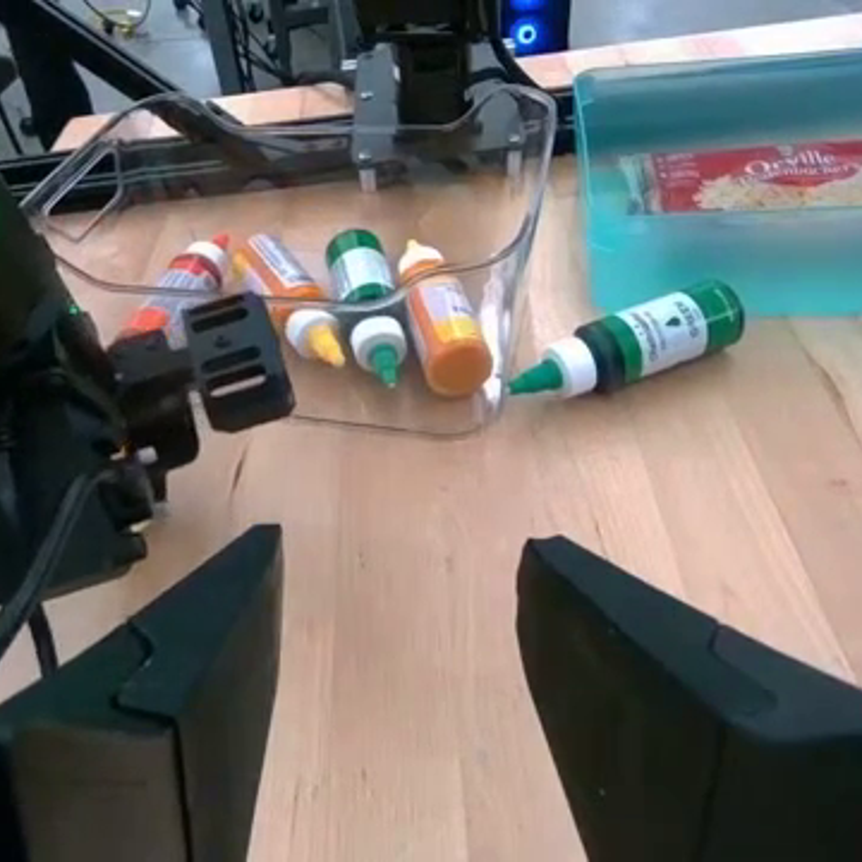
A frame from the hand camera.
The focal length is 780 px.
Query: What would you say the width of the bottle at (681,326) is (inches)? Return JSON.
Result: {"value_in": 1.3}
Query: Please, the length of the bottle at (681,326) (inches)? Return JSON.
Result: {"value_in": 4.8}
